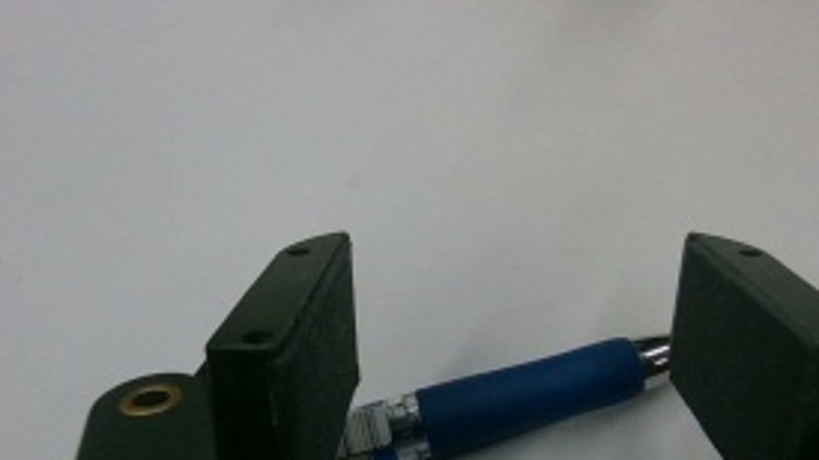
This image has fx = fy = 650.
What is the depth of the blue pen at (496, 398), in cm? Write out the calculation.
Real size ≈ 1.2 cm
Edges: (489, 370), (507, 436)
Apparent size = √((507 - 489)² + (436 - 370)²) = 68 px
Distance = focal length · real size / apparent size = 650 · 1.2 / 68 = 11.5 cm
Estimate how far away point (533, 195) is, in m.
0.146
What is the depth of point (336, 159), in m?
0.157
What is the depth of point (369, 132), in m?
0.161
